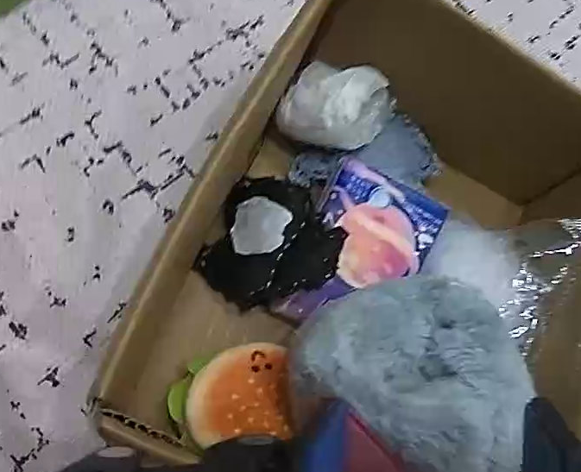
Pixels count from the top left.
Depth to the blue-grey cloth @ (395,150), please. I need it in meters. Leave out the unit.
0.300
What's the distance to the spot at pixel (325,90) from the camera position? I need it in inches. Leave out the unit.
11.0
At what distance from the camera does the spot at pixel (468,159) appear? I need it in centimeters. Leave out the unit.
31.6
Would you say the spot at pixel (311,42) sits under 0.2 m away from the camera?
nope
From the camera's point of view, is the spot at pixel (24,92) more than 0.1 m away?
yep
